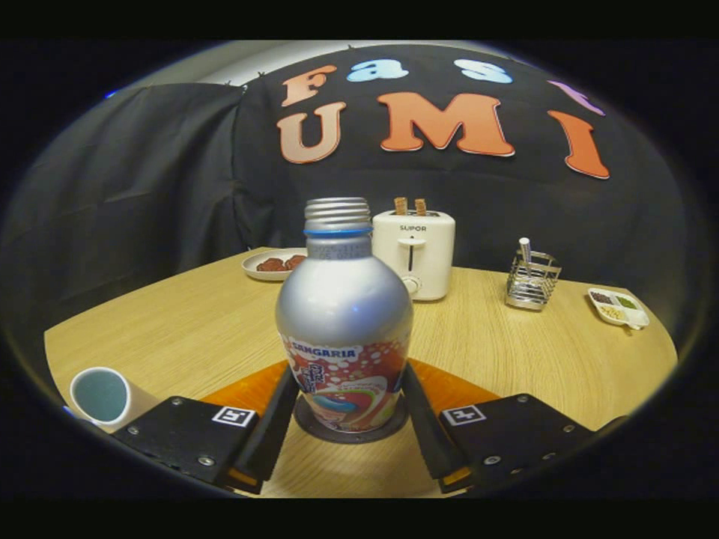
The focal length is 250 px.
Identify the one closer to the camera: the silver bottle near [344, 314] or the round wooden table near [195, 329]. -> the silver bottle
Give me the depth of the orange mat near [460, 391]. [cm] No need to be exact. -> approximately 10 cm
Is it the case that point [156, 323] is closer to the camera than point [387, 329]? -> no
